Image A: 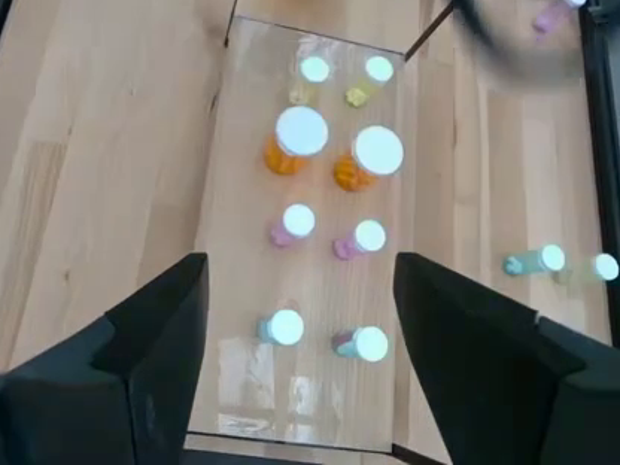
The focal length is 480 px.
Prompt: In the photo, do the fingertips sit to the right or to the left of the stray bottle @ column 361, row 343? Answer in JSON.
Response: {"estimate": "left"}

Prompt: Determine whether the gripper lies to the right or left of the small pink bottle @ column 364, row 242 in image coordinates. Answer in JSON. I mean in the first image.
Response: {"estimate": "left"}

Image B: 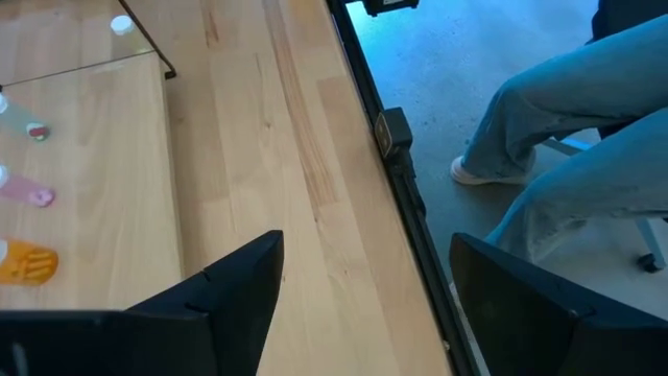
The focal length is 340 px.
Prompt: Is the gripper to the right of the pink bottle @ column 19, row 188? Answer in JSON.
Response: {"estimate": true}

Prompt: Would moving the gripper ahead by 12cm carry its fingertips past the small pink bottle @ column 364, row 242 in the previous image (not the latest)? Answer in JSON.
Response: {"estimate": false}

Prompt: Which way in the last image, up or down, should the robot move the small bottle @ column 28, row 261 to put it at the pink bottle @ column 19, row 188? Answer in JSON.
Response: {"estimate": "up"}

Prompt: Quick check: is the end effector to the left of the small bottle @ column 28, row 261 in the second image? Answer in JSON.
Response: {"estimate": false}

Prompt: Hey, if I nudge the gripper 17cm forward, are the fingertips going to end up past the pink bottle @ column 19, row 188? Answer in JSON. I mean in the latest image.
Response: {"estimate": false}

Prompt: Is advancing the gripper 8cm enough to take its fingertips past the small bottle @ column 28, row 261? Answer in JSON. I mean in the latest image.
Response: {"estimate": false}

